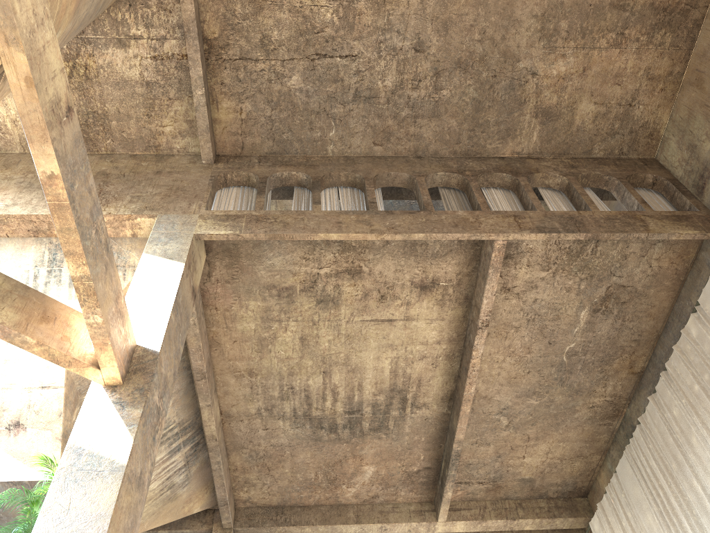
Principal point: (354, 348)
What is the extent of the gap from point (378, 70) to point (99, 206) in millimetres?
6077

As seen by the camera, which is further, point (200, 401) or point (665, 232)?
point (200, 401)

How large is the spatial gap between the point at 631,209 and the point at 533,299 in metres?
2.12

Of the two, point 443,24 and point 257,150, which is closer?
point 443,24

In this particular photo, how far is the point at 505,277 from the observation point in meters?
10.1

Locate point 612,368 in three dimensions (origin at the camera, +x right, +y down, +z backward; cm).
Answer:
(490, 36, -1160)

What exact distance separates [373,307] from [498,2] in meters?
5.12

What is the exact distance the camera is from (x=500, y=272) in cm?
1003

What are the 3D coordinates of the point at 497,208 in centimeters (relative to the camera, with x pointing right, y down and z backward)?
(240, -237, -1027)

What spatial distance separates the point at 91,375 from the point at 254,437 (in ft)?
20.9

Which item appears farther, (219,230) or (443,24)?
(443,24)

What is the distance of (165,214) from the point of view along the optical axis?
29.6 ft

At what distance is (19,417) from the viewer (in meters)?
8.55

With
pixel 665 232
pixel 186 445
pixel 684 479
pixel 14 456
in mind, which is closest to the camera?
pixel 14 456

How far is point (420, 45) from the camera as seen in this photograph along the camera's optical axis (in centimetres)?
977

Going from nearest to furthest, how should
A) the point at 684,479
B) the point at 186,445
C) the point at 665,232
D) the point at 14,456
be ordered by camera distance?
1. the point at 14,456
2. the point at 665,232
3. the point at 684,479
4. the point at 186,445

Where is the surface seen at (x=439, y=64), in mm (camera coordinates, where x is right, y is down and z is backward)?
(1391, -4647, -9977)

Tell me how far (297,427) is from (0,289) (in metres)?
6.98

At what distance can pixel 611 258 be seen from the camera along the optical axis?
32.7 feet

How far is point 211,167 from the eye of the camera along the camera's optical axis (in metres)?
10.3

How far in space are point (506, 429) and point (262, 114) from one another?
25.2ft

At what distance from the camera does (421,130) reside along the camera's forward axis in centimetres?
1066

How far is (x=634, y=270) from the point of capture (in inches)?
400
